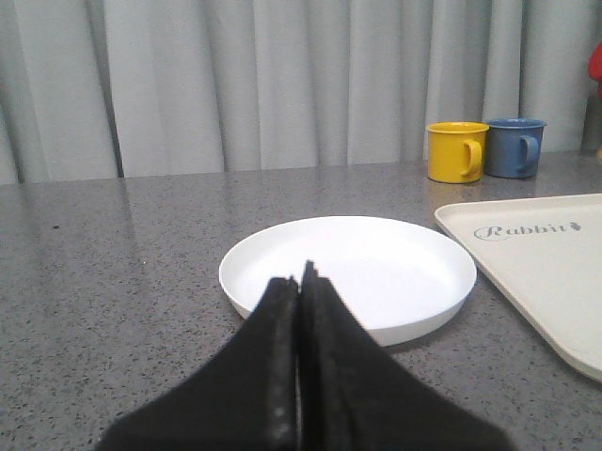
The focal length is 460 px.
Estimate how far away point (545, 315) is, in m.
0.296
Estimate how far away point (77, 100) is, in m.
0.678
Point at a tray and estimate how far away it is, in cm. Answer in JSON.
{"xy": [536, 246], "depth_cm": 39.3}
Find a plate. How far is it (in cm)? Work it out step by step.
Position in the image: (400, 274)
Edges: (229, 250), (463, 298)
Apparent span = √((463 - 229)² + (298 - 250)²) = 239 px
Real span ≈ 17.9 cm
Depth = focal length × real span / apparent span = 460 × 17.9 / 239 = 34.5 cm
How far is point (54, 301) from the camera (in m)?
0.356
